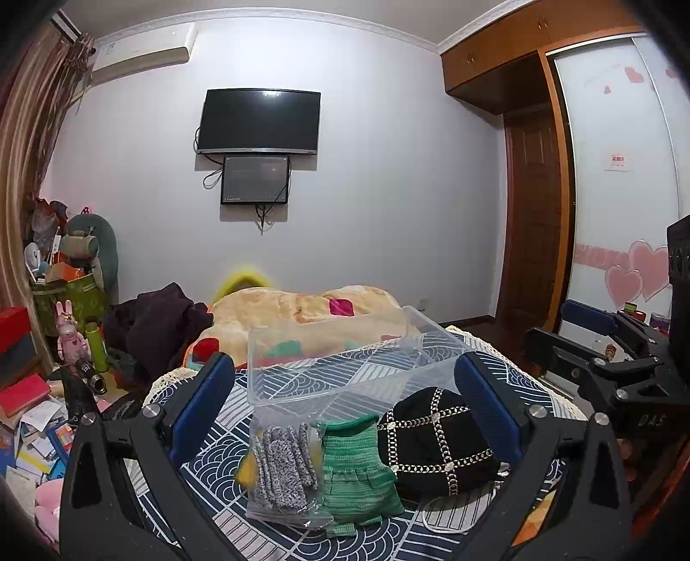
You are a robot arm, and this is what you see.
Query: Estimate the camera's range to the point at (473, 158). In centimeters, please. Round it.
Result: 189 centimeters
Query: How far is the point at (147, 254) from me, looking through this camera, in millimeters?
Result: 1299 millimeters
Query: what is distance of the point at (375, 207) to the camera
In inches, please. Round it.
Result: 67 inches
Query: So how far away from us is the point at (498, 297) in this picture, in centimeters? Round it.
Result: 220 centimeters
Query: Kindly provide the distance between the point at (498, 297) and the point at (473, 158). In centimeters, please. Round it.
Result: 129 centimeters
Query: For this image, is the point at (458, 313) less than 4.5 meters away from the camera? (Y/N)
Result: Y
